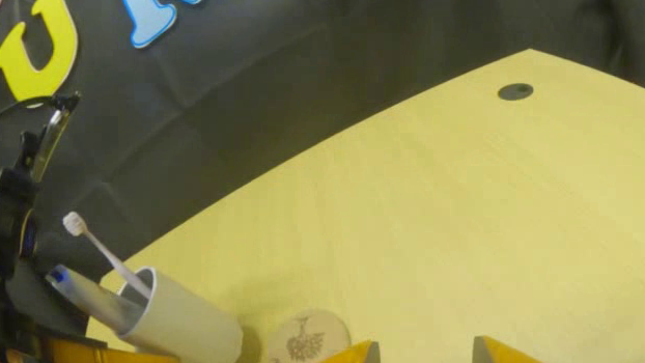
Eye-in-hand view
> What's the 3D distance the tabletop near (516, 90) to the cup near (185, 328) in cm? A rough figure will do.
49
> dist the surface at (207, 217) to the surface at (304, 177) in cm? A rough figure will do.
21
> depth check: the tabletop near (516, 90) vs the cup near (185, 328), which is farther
tabletop
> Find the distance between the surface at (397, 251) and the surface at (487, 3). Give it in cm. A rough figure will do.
50
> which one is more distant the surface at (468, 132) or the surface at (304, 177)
surface at (304, 177)
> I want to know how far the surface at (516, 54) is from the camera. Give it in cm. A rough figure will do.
51
